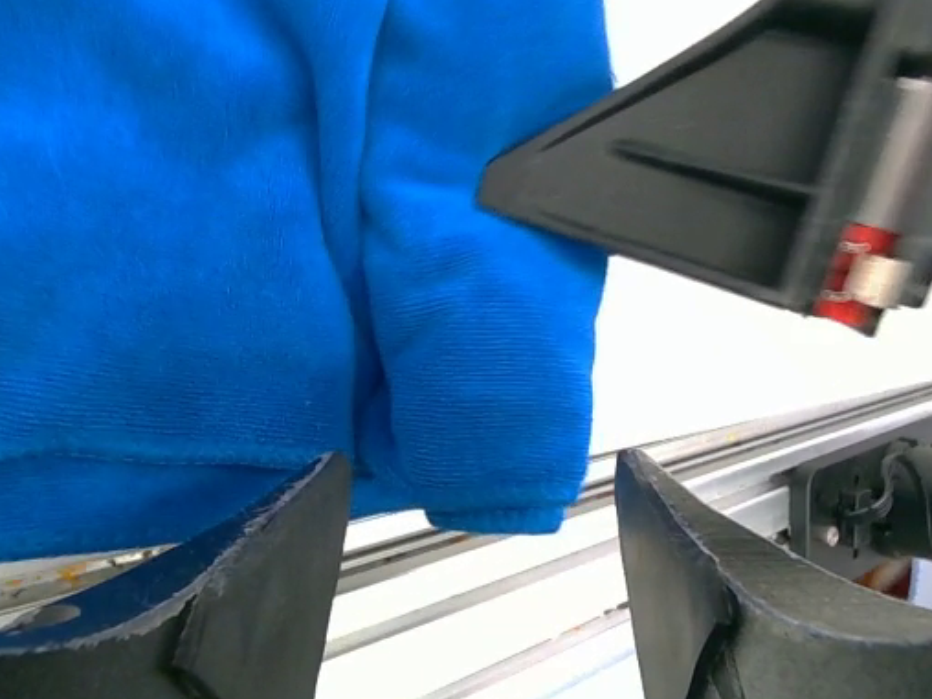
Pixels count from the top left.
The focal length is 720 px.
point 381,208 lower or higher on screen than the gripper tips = higher
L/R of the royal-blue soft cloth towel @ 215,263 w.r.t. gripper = left
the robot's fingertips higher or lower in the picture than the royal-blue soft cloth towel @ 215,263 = lower
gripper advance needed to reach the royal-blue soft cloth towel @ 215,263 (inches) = 1.6
